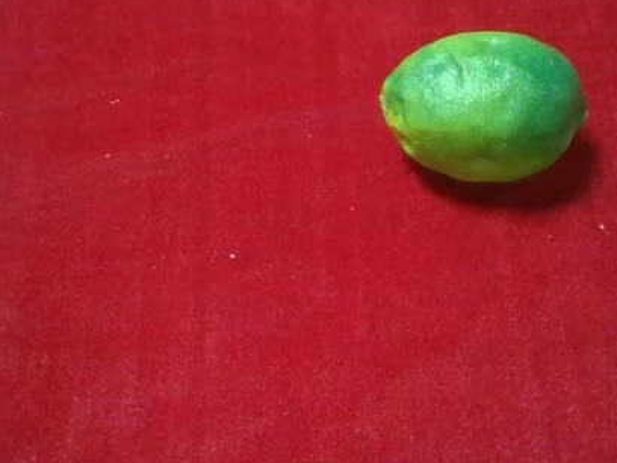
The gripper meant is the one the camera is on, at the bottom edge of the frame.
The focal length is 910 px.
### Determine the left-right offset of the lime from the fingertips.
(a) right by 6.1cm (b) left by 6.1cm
(a)

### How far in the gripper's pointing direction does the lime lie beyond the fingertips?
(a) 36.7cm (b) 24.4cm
(b)

